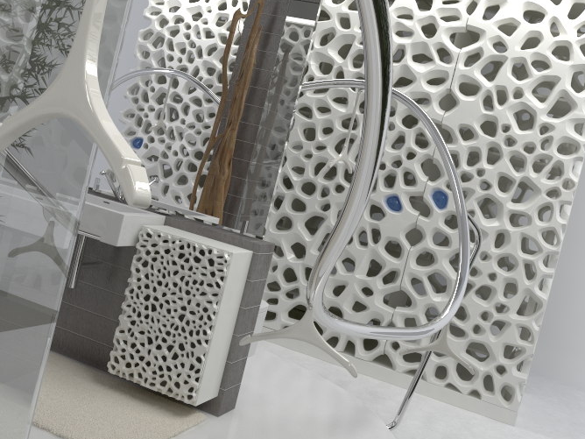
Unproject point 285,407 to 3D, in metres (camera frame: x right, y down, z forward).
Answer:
(-0.04, 0.99, 4.16)

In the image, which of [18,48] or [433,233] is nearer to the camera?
[18,48]

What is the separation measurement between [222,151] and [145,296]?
0.81 m

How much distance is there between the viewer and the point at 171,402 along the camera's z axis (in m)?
3.71

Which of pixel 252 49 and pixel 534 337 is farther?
pixel 534 337

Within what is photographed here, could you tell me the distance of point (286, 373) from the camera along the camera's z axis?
189 inches

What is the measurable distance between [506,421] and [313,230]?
221 cm

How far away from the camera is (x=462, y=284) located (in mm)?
4135

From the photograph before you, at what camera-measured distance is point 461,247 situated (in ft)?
14.2

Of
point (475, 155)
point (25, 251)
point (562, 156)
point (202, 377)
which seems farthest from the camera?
point (475, 155)

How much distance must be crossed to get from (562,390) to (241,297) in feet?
15.2

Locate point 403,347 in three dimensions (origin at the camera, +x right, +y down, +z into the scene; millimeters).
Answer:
(813, 939, 5834)

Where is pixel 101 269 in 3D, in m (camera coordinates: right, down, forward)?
(-0.98, 0.26, 3.95)

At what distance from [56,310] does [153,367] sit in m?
1.36

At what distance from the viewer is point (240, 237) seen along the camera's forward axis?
372cm

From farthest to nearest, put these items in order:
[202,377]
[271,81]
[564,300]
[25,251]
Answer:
[564,300]
[271,81]
[202,377]
[25,251]

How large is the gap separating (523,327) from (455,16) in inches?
93.6

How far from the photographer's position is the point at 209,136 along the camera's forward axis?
3904 mm

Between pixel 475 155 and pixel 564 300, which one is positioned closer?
pixel 475 155

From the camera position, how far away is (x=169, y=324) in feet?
11.6

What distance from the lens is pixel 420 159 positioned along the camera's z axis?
582cm

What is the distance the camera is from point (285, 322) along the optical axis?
6138mm

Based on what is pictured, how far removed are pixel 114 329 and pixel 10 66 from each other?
2.32m
